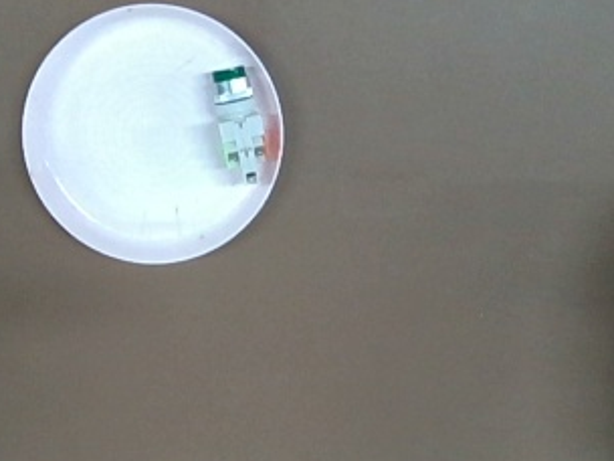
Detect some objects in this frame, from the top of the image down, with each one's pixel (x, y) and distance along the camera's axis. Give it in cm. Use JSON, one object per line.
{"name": "white green toy figure", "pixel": [241, 122], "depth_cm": 53.6}
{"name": "white round plate", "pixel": [120, 134], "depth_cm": 56.8}

